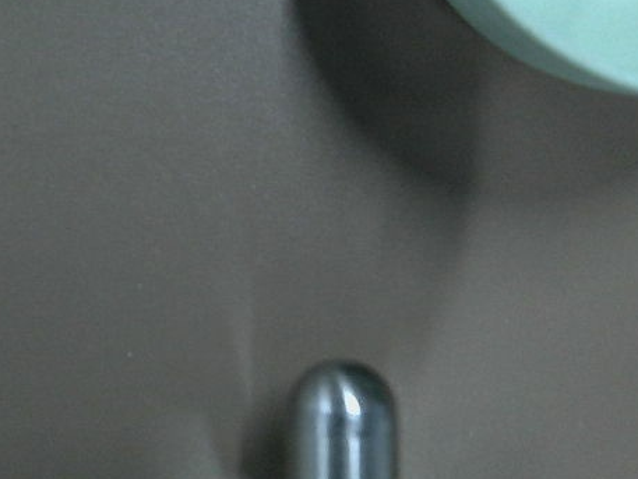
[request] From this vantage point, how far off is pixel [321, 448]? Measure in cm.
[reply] about 14.9 cm
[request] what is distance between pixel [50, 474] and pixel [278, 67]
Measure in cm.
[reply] about 12.7 cm
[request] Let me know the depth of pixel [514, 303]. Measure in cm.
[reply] about 19.3 cm
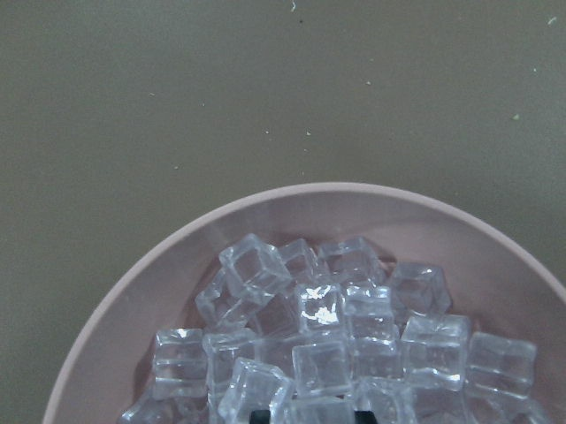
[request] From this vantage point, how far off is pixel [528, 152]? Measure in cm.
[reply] about 24.8 cm
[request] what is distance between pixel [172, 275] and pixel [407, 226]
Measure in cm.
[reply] about 9.5 cm
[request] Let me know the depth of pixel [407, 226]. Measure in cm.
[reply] about 16.6 cm
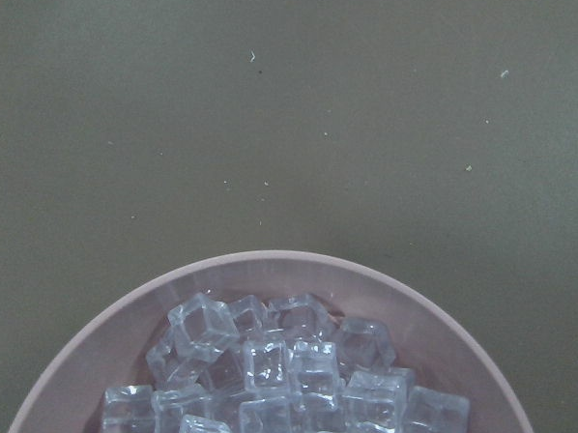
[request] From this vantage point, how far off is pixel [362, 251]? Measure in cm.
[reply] about 27.2 cm
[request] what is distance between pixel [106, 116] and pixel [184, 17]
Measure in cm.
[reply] about 8.3 cm
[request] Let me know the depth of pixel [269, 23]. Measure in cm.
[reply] about 29.7 cm
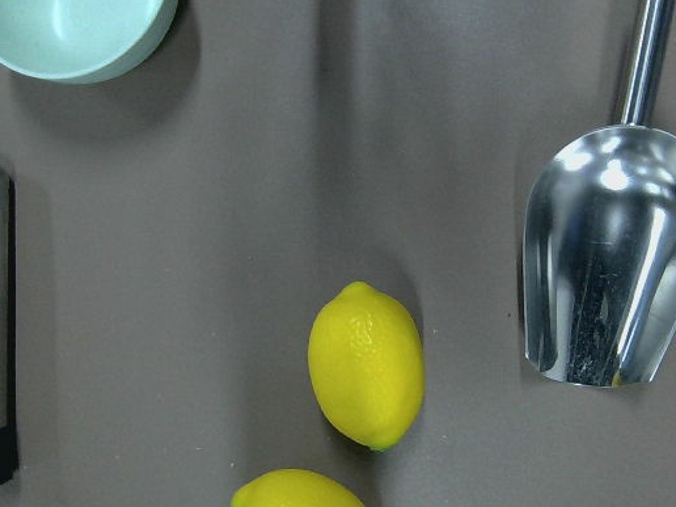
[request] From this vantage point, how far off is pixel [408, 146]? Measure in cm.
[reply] about 37.9 cm
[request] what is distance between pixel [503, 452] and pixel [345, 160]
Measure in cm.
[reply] about 20.4 cm
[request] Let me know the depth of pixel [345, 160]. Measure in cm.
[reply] about 38.4 cm
